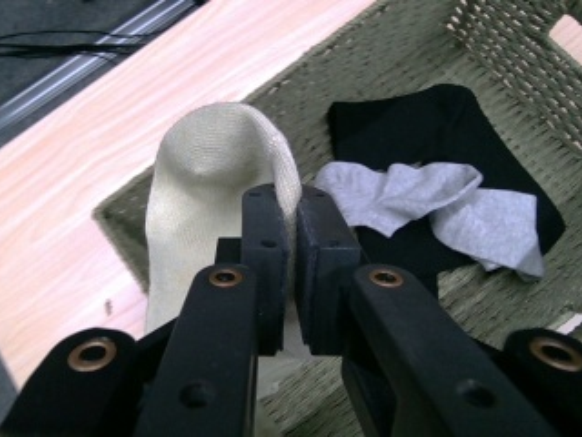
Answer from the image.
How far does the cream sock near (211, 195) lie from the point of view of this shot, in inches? 5.9 in
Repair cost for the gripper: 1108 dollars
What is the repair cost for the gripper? 1108 dollars
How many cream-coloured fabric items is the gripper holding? One
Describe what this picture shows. A black robotic gripper holds a cream-coloured piece of fabric over a woven basket that has black and grey cloth items inside it.
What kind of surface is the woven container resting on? A light wooden table
